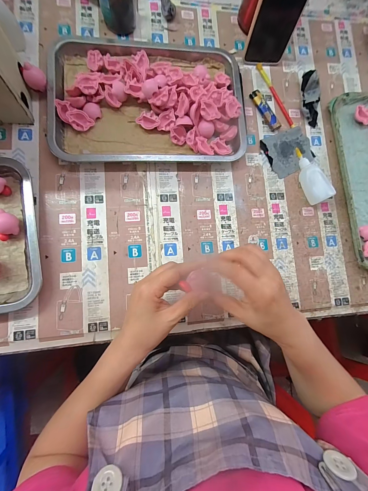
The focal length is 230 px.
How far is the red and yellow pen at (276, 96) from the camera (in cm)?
43.1
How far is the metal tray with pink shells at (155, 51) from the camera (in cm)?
37.4
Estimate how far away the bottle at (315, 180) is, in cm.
40.5
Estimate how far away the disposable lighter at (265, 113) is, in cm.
41.7
